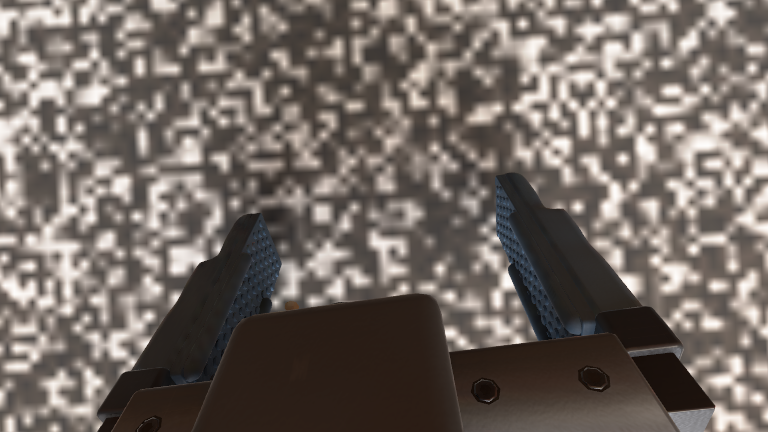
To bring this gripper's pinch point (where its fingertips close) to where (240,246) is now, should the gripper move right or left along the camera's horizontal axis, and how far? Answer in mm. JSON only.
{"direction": "left", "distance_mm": 50}

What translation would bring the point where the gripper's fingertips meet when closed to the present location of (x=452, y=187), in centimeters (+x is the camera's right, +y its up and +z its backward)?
(3.2, 1.6, -1.4)

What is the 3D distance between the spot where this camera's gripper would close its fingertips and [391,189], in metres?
0.021

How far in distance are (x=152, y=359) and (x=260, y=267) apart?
2.13 inches

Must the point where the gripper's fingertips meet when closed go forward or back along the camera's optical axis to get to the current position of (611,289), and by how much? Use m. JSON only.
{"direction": "back", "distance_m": 0.069}

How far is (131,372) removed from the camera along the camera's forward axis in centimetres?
9.1

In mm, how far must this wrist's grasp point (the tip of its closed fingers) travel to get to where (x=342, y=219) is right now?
23

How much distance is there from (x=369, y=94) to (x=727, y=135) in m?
0.162

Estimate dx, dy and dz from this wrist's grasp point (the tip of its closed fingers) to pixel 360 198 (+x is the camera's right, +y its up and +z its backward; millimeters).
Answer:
(-10, 11, -15)

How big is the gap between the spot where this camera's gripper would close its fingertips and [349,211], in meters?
0.021

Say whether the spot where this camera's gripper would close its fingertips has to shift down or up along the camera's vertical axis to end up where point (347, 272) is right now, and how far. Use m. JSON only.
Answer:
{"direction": "down", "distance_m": 0.023}

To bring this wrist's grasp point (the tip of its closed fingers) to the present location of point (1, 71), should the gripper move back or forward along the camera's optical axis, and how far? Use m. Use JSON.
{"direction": "forward", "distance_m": 0.019}

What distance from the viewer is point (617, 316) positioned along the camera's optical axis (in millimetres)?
81

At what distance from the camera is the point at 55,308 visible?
17.6cm

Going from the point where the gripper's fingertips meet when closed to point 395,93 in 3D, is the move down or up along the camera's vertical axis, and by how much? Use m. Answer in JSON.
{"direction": "up", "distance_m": 0.059}

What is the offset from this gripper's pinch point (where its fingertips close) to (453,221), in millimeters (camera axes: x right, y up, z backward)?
(33, 0, -14)

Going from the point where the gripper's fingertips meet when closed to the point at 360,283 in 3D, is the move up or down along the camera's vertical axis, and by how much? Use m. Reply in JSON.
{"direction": "down", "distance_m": 0.028}

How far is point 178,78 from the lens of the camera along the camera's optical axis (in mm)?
175

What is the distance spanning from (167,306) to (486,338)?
0.484 feet

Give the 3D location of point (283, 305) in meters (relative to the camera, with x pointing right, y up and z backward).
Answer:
(-0.046, -0.041, -0.174)
